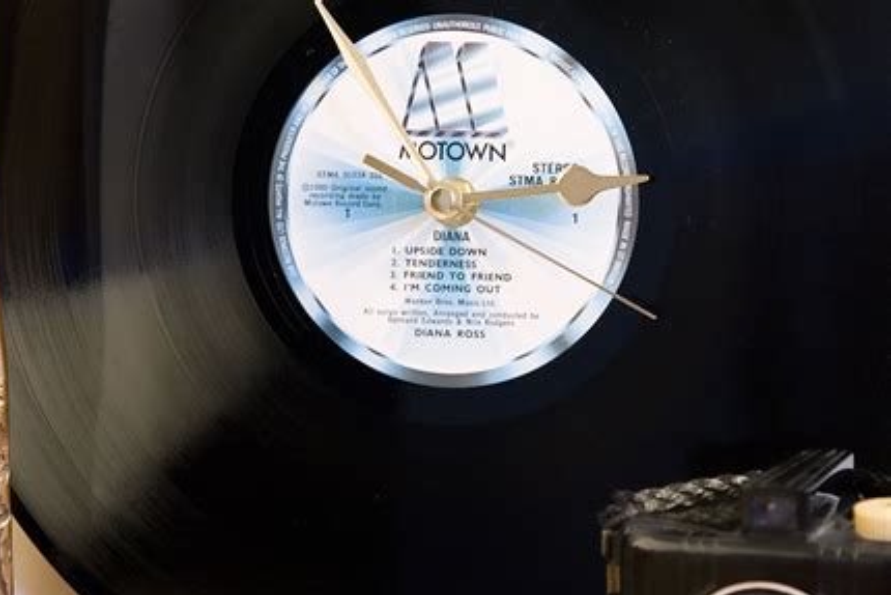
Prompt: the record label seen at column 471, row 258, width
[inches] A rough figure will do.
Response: approx. 4 in

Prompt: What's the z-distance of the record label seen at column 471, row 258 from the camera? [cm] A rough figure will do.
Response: approx. 76 cm

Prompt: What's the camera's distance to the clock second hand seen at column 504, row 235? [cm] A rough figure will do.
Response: approx. 76 cm

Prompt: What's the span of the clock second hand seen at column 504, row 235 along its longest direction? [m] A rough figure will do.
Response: approx. 0.09 m

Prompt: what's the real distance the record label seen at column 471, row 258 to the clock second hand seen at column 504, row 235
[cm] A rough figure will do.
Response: approx. 1 cm

